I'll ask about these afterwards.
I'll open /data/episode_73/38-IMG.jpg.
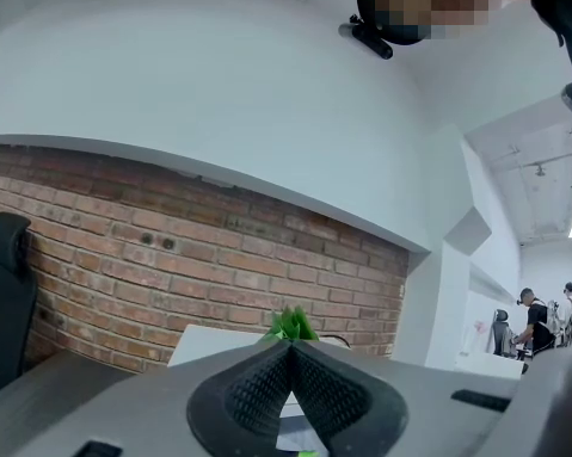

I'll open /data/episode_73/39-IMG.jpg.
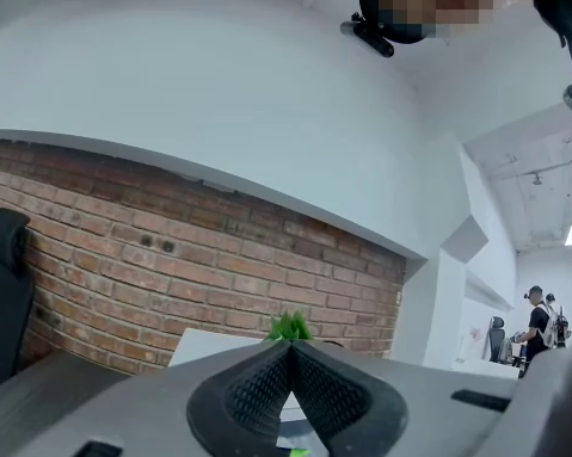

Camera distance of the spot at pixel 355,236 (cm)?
about 76.1cm
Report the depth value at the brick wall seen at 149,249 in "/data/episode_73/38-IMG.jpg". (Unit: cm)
about 47.6cm
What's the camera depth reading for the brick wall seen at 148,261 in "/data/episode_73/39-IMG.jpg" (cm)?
about 46.8cm
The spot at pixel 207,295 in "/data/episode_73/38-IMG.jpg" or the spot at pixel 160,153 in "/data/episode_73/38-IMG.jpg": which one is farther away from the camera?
the spot at pixel 207,295 in "/data/episode_73/38-IMG.jpg"
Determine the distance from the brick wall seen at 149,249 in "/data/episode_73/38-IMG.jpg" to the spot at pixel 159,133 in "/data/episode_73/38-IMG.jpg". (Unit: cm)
about 33.9cm
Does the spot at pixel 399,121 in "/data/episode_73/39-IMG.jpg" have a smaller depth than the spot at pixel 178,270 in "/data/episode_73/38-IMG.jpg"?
no
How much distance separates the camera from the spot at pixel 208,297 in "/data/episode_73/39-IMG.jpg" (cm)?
about 50.8cm
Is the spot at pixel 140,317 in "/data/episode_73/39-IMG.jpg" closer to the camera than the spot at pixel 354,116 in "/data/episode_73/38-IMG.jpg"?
yes
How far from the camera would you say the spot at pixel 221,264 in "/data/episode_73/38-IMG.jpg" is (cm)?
about 54.3cm
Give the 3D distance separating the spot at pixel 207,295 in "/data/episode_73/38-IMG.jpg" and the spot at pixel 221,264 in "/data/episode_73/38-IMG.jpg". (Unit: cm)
about 10.7cm
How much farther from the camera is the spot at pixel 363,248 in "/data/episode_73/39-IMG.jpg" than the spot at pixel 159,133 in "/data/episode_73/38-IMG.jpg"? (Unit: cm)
34.5cm
